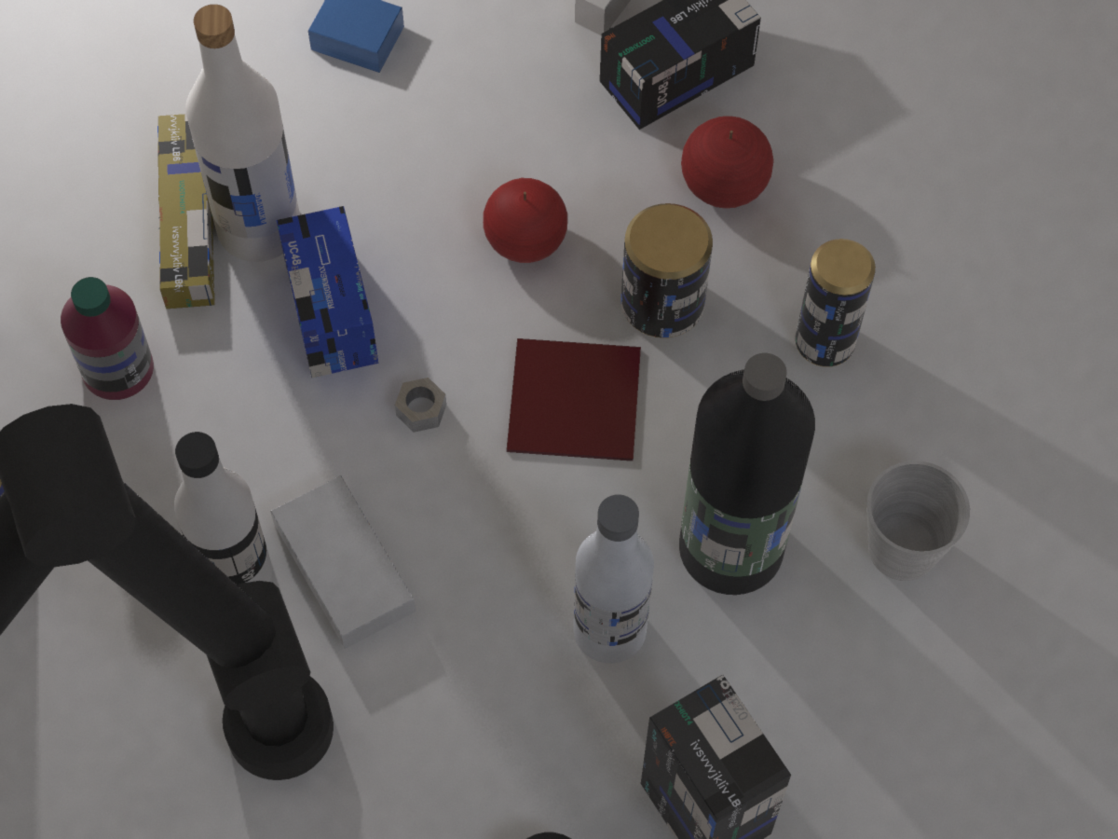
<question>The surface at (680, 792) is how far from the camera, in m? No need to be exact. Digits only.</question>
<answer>1.6</answer>
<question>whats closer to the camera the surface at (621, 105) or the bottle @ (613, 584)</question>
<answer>bottle @ (613, 584)</answer>
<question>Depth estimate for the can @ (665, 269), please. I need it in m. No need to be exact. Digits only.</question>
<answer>1.8</answer>
